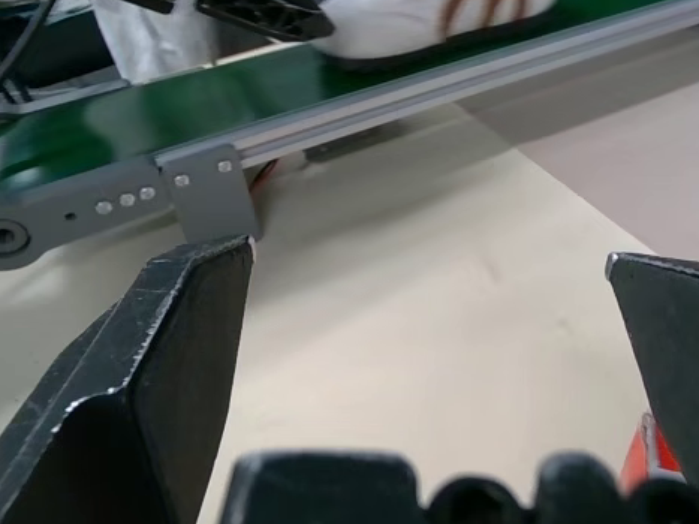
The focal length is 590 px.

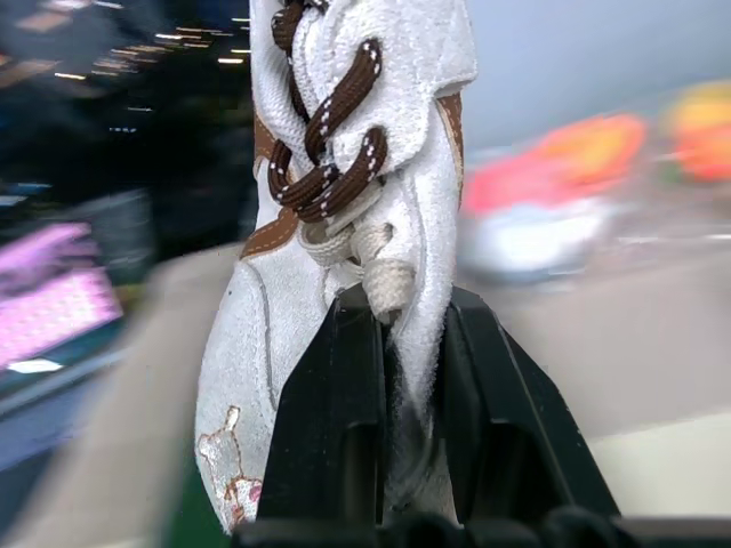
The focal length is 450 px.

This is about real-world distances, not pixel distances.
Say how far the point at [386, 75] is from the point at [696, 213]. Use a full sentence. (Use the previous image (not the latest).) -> Measured in 3D, the distance from the point at [386, 75] to the point at [696, 213] is 19.2 centimeters.
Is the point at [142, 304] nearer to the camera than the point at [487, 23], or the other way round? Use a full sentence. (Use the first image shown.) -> Between the point at [142, 304] and the point at [487, 23], the nearer to the camera turns out to be the point at [142, 304].
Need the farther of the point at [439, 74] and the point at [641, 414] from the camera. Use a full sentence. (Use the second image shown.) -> As for the point at [439, 74] and the point at [641, 414], the farther away is the point at [641, 414].
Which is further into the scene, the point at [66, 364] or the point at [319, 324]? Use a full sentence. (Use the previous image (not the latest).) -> Of the point at [66, 364] and the point at [319, 324], the more remote from the camera is the point at [319, 324].
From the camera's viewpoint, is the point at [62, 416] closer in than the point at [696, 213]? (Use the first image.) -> yes
